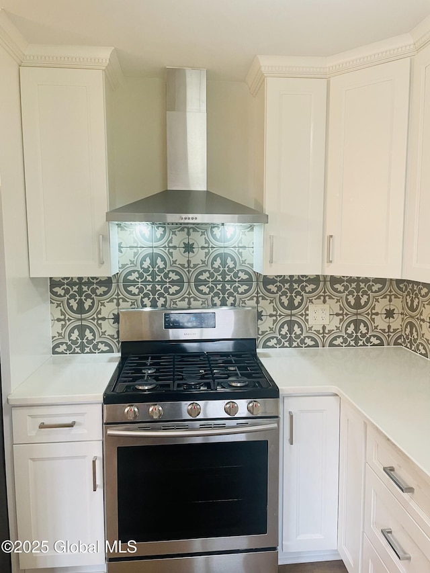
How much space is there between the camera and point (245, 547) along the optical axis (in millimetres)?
1747

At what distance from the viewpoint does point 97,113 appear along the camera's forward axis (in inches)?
72.7

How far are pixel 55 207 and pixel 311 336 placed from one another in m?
1.59

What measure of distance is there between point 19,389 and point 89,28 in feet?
5.14

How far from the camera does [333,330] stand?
93.4 inches

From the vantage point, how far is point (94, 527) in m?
1.72

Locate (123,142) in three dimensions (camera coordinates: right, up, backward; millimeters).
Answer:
(-508, 806, -2184)

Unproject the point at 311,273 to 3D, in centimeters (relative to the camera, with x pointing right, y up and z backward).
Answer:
(50, 7, -203)

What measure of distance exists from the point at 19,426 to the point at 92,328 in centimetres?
69

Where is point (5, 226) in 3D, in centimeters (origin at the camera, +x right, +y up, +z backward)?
(-87, 25, -163)

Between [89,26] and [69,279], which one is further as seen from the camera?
[69,279]

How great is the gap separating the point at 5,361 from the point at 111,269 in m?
0.63

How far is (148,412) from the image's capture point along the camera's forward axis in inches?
65.8

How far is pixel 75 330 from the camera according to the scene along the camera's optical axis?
7.33 ft

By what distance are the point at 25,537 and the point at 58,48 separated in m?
2.18

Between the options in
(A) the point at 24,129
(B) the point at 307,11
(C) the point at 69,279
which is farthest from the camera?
(C) the point at 69,279

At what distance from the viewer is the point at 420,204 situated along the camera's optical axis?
169 centimetres

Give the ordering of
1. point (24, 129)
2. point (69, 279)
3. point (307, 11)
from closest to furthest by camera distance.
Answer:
point (307, 11) < point (24, 129) < point (69, 279)

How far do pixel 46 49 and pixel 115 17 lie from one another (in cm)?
44

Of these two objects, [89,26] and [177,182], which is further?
[177,182]

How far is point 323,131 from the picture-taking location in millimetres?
1959

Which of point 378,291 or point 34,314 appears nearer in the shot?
point 34,314

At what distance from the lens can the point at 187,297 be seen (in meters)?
2.28
